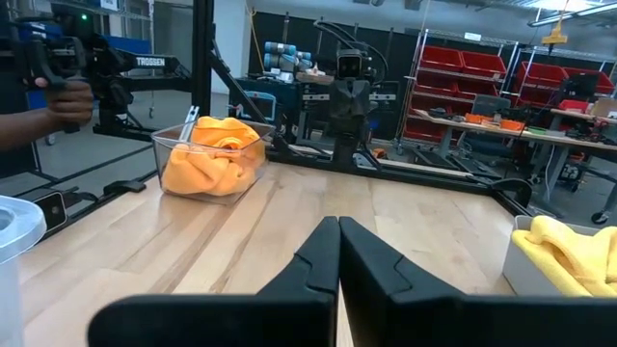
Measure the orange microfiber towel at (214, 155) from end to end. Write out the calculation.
Real span: about 17.6 cm
Endpoints: (170, 154), (264, 157)
Span in pixels = sqrt((264 - 170)^2 + (157 - 154)^2) = 94 px
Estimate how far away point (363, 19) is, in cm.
374.7
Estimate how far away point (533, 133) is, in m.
2.949
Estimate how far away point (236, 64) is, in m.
3.973
